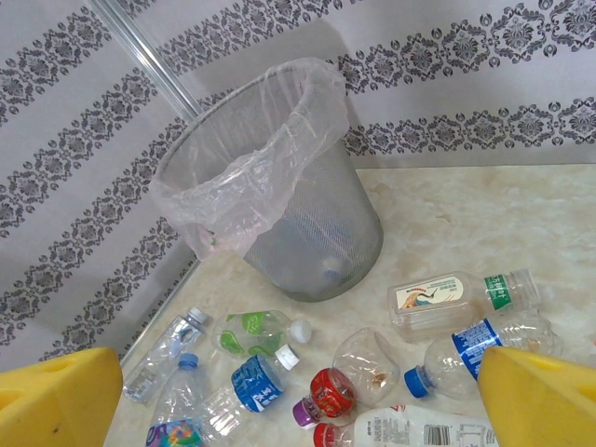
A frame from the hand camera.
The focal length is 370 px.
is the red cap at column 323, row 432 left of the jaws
No.

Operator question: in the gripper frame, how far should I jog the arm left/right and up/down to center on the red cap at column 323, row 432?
Right by 3 centimeters and down by 32 centimeters.

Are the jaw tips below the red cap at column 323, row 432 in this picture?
No.

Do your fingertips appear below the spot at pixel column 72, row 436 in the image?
No.

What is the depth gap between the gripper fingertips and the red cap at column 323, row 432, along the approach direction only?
20 centimeters.

